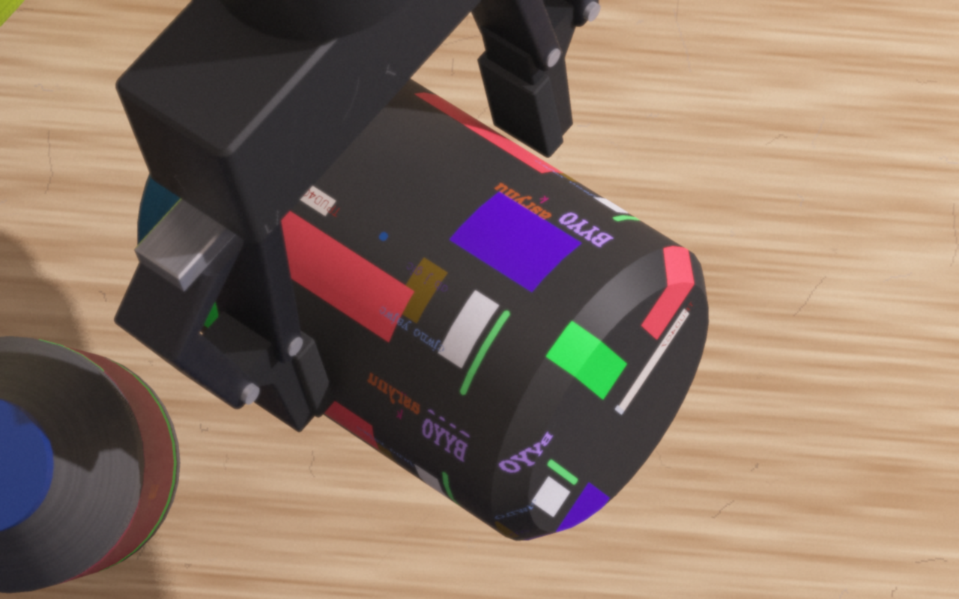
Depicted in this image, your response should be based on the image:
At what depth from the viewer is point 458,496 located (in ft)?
2.96

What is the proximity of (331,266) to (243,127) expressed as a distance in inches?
4.19

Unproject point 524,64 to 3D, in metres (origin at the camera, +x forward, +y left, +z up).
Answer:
(0.904, -0.010, 0.054)

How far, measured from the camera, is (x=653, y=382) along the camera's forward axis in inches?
36.09

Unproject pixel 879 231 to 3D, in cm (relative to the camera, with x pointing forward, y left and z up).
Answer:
(104.3, -10.6, 1.8)

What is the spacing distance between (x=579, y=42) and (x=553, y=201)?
153 mm

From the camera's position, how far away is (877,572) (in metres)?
1.04

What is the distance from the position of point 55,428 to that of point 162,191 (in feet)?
0.24

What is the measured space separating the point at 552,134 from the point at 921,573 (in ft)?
0.61

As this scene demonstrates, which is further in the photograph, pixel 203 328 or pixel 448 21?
pixel 203 328

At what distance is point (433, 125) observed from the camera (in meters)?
0.92

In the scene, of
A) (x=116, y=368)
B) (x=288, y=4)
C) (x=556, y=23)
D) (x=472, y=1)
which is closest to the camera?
(x=288, y=4)

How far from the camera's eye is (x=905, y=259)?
3.422 feet

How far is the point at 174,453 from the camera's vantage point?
102.1cm

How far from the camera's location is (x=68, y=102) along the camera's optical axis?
1045 mm

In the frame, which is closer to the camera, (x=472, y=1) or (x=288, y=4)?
(x=288, y=4)

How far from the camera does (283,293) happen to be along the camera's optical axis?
2.814 ft
